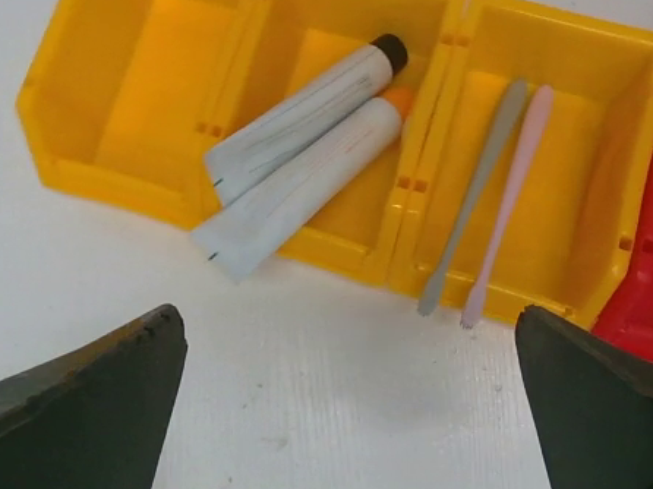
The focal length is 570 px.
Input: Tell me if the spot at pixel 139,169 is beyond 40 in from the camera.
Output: No
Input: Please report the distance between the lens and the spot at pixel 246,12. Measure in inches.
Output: Close to 13.4 in.
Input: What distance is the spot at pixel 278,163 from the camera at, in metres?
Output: About 0.356 m from the camera.
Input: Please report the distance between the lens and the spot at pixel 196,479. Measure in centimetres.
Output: It's roughly 37.4 cm from the lens.
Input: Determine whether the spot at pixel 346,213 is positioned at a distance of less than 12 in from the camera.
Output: No
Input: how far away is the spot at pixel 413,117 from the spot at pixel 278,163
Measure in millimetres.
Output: About 89 mm apart.
